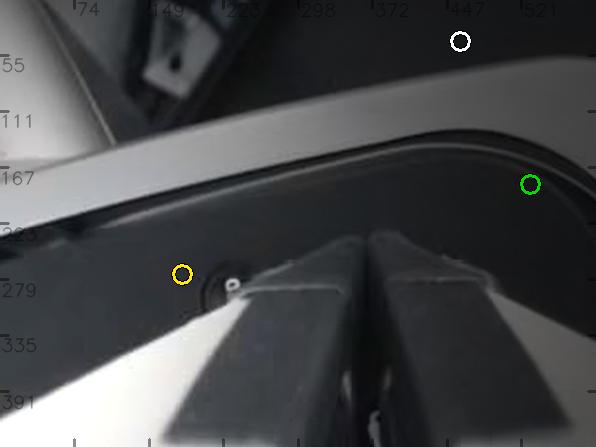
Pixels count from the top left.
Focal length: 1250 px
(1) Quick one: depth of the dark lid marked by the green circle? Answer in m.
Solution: 0.162 m
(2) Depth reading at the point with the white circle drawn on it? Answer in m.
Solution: 0.476 m
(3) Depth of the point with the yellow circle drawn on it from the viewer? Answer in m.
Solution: 0.163 m
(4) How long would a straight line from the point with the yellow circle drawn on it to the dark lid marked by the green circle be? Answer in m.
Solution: 0.047 m
